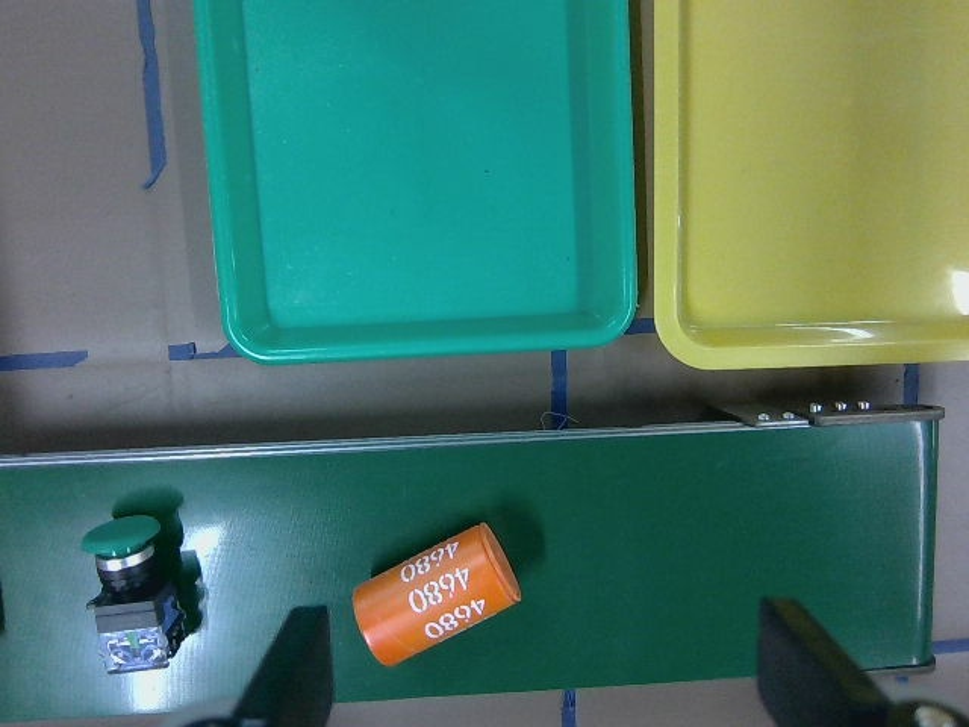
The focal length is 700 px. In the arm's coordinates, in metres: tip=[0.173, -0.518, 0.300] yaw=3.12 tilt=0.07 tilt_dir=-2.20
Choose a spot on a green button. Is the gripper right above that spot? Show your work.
Green button: at (123, 536)
Spot straight below the gripper: (494, 445)
Offset right in the image ≈ -0.201 m
Offset up in the image ≈ -0.041 m
Image right, in the arm's axes = (cos(yaw), sin(yaw)) = (cos(3.12), sin(3.12)) = (-1.000, 0.022)
Image up, in the arm's axes = (-sin(yaw), cos(yaw)) = (-0.022, -1.000)
Move = offset right · image right + offset up · image up = -0.201 · (-1.000, 0.022) + (-0.041) · (-0.022, -1.000) = (0.202, 0.037) m
Target = tip + move = (0.173, -0.518) + (0.202, 0.037) = (0.375, -0.481) m
Distance to move = √(0.202² + 0.037²) = 0.205 m
Lined up (within 0.02 m)? 0.205 ≥ 0.02, so no
